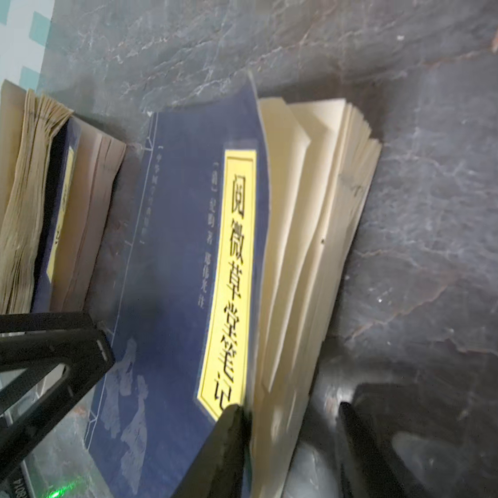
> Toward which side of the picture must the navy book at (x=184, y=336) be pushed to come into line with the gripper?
right
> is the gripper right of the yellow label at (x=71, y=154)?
yes
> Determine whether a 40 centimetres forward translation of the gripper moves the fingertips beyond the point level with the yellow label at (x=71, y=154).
yes
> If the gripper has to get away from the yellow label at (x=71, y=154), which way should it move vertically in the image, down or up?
down
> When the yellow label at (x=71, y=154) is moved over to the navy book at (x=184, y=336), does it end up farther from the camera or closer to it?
closer
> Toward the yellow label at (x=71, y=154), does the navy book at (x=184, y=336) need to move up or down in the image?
up
